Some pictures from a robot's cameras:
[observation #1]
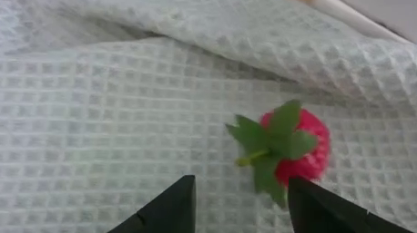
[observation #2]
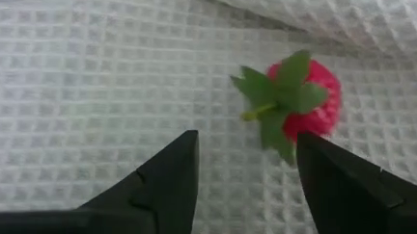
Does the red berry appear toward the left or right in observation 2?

Right

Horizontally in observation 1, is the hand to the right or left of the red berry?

Left

